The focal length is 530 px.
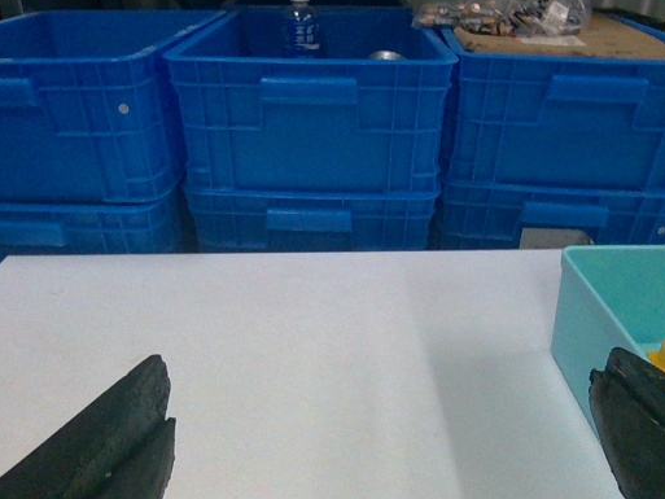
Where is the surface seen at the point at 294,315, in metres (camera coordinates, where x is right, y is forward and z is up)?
(-0.036, 0.515, -0.065)

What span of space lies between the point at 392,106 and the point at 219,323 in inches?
11.49

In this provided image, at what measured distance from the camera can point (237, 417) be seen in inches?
15.97

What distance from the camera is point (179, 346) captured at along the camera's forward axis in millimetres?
480

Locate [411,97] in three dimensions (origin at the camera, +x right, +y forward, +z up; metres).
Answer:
(0.086, 0.566, 0.164)

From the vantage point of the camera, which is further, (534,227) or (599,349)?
(534,227)

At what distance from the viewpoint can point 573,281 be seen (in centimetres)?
40.1

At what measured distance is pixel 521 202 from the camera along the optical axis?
662 mm

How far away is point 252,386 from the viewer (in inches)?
17.13

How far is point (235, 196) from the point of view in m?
0.631

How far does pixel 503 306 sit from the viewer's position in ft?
1.715

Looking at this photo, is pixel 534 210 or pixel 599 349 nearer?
pixel 599 349

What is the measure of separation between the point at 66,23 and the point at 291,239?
1.785 feet

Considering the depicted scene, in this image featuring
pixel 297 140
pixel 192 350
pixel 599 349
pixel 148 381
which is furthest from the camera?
pixel 297 140

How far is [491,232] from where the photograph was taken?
0.692 meters

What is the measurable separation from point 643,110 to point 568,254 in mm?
290

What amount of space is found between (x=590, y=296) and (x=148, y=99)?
0.462m

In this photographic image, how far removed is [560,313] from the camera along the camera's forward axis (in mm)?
431

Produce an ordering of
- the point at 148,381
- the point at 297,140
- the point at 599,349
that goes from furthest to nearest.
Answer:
the point at 297,140
the point at 599,349
the point at 148,381

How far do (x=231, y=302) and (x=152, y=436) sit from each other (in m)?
0.447

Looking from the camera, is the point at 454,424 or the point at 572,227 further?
the point at 572,227

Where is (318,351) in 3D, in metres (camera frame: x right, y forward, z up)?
(-0.013, 0.472, -0.092)

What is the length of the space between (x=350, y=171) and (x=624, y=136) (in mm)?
326
